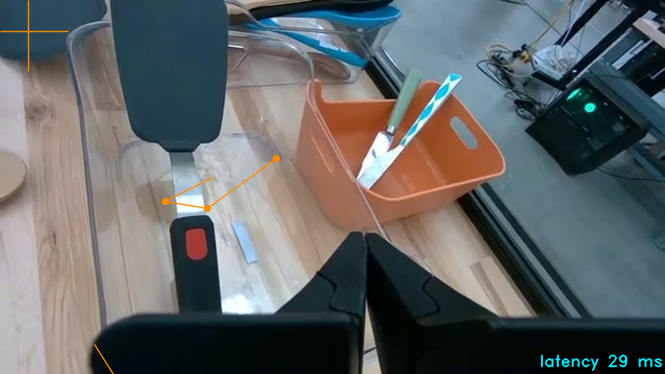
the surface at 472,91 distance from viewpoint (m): 2.61
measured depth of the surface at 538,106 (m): 2.83
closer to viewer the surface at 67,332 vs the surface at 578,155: surface at 67,332
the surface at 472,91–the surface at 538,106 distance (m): 0.69
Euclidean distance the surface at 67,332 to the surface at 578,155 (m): 2.85
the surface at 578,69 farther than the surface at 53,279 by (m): 2.57
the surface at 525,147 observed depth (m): 2.42
